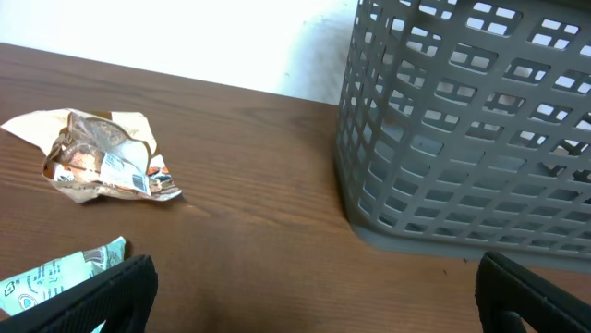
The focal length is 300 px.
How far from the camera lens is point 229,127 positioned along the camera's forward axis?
1.543ft

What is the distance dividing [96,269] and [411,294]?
0.268m

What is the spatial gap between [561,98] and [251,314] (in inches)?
10.83

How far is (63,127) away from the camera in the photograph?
318 millimetres

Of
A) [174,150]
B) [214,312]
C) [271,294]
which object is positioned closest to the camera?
[214,312]

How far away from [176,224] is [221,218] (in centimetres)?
4.4

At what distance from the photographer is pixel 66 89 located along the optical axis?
46.3 cm

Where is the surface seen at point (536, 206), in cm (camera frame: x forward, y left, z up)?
(27.8, -22.4, -3.7)

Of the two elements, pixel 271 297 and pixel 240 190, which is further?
pixel 240 190

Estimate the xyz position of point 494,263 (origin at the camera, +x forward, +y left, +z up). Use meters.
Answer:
(0.082, -0.055, -0.027)

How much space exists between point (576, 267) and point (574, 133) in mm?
250

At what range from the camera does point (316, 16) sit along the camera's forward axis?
533 millimetres

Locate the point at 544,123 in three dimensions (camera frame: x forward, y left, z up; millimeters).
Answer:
(212, -177, 31)

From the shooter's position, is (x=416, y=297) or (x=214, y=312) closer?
(x=214, y=312)

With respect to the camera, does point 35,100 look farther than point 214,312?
Yes

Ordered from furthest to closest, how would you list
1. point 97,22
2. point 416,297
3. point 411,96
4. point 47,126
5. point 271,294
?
point 97,22
point 47,126
point 416,297
point 271,294
point 411,96

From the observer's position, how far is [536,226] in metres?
0.302

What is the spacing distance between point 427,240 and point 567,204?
0.128 m

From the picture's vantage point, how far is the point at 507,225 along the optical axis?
297mm

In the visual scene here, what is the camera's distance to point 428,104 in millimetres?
210

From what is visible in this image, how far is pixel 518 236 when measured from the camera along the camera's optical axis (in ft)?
1.018

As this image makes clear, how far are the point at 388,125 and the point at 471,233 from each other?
0.163 metres

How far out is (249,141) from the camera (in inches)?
17.63
